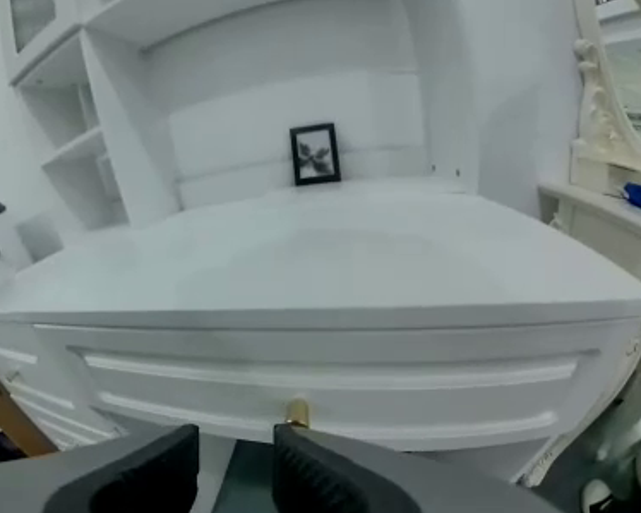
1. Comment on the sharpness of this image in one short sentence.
The image is somewhat soft, with fine details slightly blurred.
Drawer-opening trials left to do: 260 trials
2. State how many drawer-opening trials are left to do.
260 trials
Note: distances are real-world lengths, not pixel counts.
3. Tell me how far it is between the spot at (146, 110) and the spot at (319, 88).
47.0 centimeters
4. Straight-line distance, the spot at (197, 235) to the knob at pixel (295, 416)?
30.2 centimeters
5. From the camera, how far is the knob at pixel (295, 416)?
17.7 centimeters
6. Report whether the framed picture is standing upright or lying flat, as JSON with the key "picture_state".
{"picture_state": "upright"}
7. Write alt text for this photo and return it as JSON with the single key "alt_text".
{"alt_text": "Wide-angle view from a gripper facing a white desk with a small black-framed picture on top and a drawer with a gold-coloured knob."}
